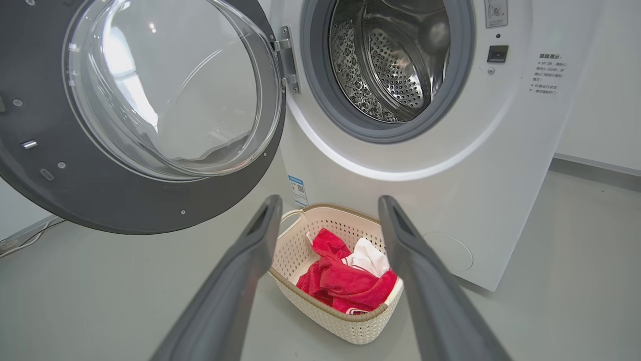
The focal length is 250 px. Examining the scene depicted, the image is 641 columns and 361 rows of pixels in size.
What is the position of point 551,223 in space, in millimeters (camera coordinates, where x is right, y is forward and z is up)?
(644, 662, -64)

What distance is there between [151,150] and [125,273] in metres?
0.607

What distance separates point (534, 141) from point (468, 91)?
0.386 ft

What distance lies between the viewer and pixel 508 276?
0.557m

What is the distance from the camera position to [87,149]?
298 mm

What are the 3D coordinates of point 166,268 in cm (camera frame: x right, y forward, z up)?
(-45.7, 72.0, -20.3)

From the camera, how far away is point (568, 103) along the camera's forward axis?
0.294 metres

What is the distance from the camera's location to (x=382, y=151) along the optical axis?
0.522 m

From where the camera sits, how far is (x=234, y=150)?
422 mm

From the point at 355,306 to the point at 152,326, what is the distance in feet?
1.584

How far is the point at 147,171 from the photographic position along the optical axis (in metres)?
0.355

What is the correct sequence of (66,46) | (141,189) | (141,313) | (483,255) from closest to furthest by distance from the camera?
(66,46), (141,189), (483,255), (141,313)

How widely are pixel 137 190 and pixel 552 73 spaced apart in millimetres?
576

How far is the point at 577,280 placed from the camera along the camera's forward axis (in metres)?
0.517

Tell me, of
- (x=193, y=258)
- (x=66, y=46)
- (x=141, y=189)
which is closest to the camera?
(x=66, y=46)

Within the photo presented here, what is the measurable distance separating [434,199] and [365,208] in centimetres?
17.7

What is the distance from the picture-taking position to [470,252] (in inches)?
19.53

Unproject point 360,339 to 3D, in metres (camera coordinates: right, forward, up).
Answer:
(0.077, 0.463, -0.263)

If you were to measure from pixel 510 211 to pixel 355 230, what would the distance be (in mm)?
316

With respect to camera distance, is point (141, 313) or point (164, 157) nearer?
point (164, 157)

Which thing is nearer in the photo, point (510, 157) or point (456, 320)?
point (456, 320)

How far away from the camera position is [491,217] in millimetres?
432

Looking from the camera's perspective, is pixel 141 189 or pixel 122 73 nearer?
pixel 122 73
